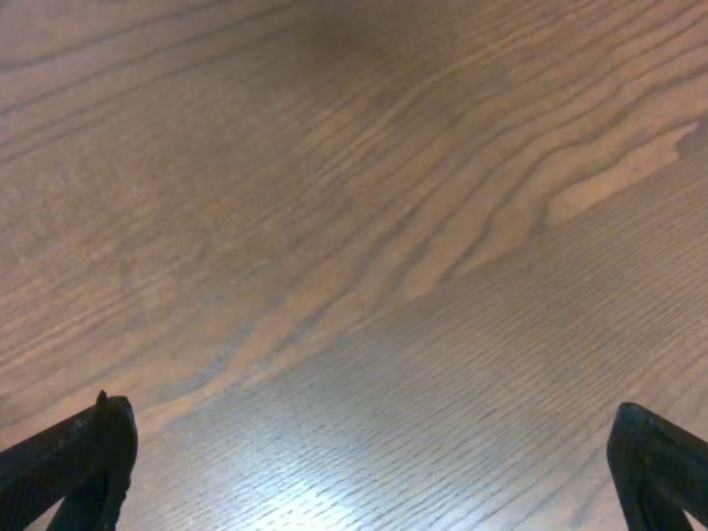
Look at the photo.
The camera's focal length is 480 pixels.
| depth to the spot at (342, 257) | 304 mm |
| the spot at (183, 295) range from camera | 302 mm |
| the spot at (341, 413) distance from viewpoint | 301 mm |
